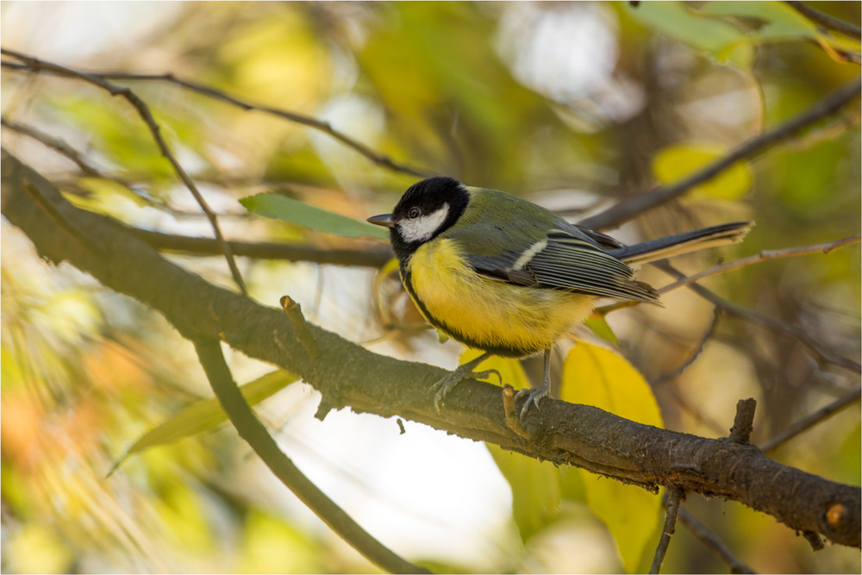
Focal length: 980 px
Would you say the great tit sits under 10 centimetres away from the camera?
=> No
The surface at (461, 319) to the great tit at (515, 271), how far (cm)? A rough figure will do.
=> 3 centimetres
In terms of depth, which comes first from the camera: the surface at (557, 251) or the surface at (75, 428)?
=> The surface at (75, 428)
Can you measure the surface at (75, 428) to the surface at (557, 251) (cm)? A rough figure will do.
=> 17 centimetres
What is the distance between the camera and the surface at (461, 319) (cm)? A rough figure will do.
=> 32 centimetres
How far off is the surface at (219, 393) from whoever took this picture (cm)? A rough figure will do.
=> 26 centimetres
